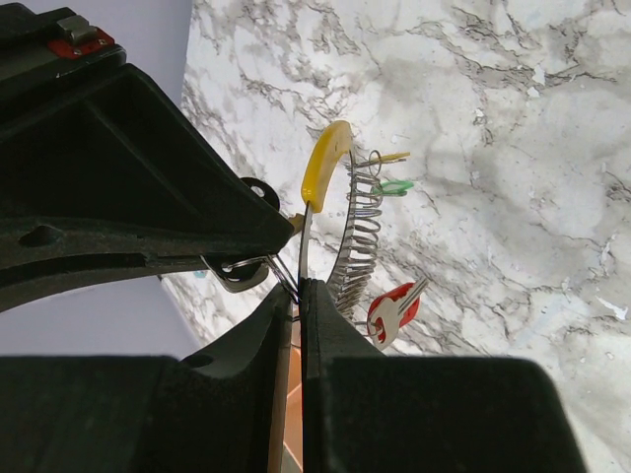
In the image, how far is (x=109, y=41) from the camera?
0.121m

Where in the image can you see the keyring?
(360, 233)

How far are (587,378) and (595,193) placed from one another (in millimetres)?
130

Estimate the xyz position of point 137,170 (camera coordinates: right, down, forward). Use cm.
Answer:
(-5.8, -2.3, 12.2)

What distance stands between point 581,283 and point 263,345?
0.261 meters

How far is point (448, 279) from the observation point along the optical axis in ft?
1.099

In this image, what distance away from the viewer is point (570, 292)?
0.267 meters

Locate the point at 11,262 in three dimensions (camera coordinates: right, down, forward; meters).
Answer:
(-0.078, 0.005, 0.097)

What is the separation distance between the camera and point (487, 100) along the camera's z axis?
283 millimetres

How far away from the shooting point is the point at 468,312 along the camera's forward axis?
1.072ft

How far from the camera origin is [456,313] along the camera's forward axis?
33.6 cm

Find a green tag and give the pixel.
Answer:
(397, 186)

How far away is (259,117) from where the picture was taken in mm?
484

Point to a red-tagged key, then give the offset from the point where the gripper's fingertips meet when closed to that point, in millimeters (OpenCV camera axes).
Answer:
[392, 310], offset (44, 16, 45)

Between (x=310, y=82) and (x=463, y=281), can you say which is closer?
(x=463, y=281)

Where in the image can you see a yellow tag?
(394, 157)

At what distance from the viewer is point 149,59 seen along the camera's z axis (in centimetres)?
59.1

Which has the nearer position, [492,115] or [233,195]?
[233,195]

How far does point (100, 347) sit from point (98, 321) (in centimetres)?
6.0

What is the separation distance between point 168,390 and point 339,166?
0.383 metres

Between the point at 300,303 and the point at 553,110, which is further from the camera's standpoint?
the point at 553,110
